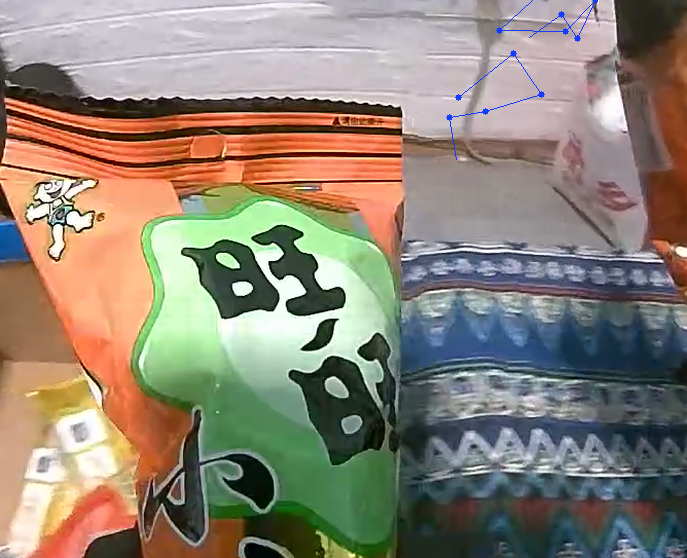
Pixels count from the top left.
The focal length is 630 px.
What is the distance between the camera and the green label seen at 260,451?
76 mm
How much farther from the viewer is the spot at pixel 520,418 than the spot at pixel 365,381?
219 mm
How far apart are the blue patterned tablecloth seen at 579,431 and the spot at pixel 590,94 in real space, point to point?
566 mm
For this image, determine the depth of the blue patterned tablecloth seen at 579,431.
307 mm
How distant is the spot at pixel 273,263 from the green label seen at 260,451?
26 mm
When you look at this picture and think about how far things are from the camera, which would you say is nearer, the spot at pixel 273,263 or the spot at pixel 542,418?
The spot at pixel 273,263
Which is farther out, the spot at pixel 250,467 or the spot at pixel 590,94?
The spot at pixel 590,94
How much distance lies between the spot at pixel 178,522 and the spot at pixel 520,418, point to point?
256 mm
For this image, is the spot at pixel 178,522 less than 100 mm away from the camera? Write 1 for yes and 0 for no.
1
